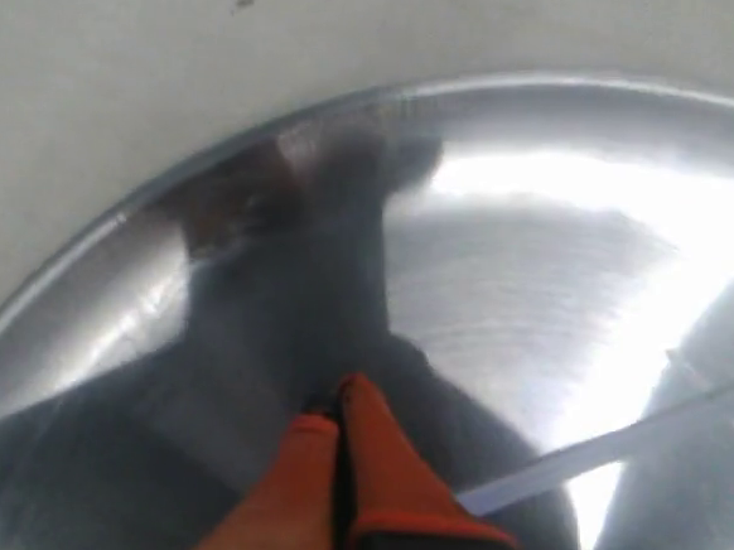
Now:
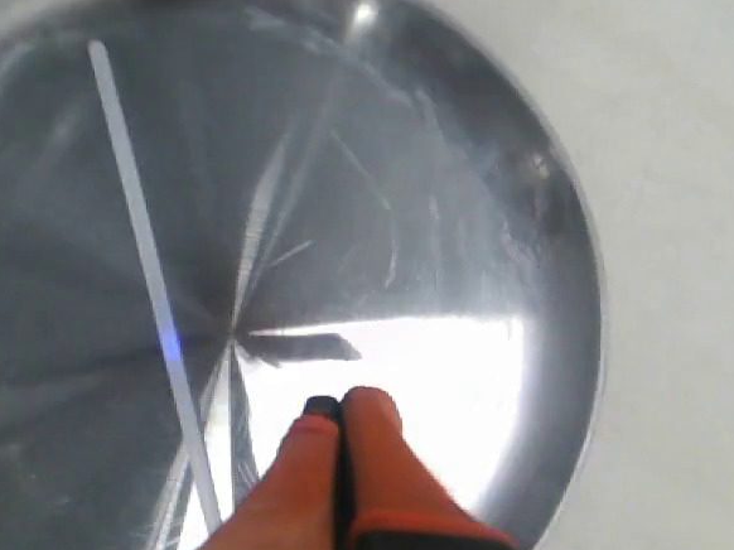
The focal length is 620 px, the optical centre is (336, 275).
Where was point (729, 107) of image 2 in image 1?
out of view
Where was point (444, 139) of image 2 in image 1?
out of view
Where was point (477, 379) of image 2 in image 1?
out of view
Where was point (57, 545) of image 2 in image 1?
out of view
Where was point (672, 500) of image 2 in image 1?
out of view
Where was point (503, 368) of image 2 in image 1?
out of view
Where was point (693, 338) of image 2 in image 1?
out of view
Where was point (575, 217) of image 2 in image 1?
out of view
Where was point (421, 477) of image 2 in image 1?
on the gripper
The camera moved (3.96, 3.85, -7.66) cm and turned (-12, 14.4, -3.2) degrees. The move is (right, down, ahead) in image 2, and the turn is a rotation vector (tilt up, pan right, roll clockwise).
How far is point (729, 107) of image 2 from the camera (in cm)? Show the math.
In image 1: out of view, so can't triangulate
Depth: about 25.6 cm
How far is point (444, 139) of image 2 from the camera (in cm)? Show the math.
In image 1: out of view, so can't triangulate
Depth: about 22.5 cm
